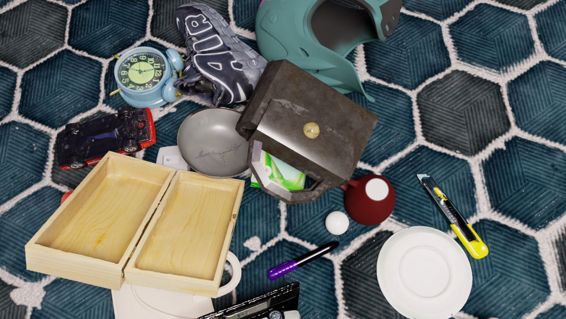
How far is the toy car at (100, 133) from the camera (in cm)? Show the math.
Edge pixels: (55, 151), (153, 122)
Actual span across the line of sight ≈ 18.9 cm
Span in the image = √((153 - 55)² + (151 - 122)²) = 102 px
Focal length ≈ 410 px
Depth = focal length · actual span / span in the image = 410 · 18.9 / 102 = 76.0 cm
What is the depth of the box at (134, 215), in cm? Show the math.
Edge pixels: (24, 251), (224, 294)
Actual span across the line of sight ≈ 31.2 cm
Span in the image = √((224 - 24)² + (294 - 251)²) = 205 px
Depth = focal length · actual span / span in the image = 410 · 31.2 / 205 = 62.4 cm
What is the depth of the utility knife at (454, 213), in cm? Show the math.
Edge pixels: (420, 174), (483, 257)
Actual span across the line of sight ≈ 18.1 cm
Span in the image = √((483 - 420)² + (257 - 174)²) = 104 px
Depth = focal length · actual span / span in the image = 410 · 18.1 / 104 = 71.4 cm
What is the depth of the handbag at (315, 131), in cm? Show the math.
Edge pixels: (244, 108), (355, 169)
Actual span across the line of sight ≈ 19.6 cm
Span in the image = √((355 - 244)² + (169 - 108)²) = 127 px
Depth = focal length · actual span / span in the image = 410 · 19.6 / 127 = 63.3 cm
